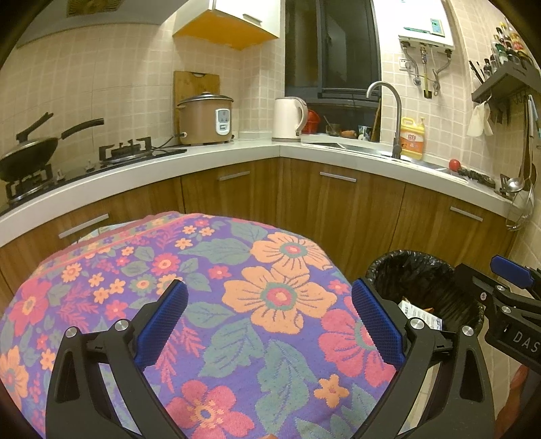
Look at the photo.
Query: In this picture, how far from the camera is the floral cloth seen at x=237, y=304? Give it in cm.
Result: 21.3cm from the camera.
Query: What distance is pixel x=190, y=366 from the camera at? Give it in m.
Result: It's about 0.141m away.
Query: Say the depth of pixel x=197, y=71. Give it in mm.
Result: About 932mm.
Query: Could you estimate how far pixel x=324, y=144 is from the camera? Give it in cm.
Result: It's about 98.2cm away.
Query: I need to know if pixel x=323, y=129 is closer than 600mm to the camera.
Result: Nope.
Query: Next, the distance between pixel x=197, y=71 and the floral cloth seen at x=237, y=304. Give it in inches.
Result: They're about 50.5in apart.
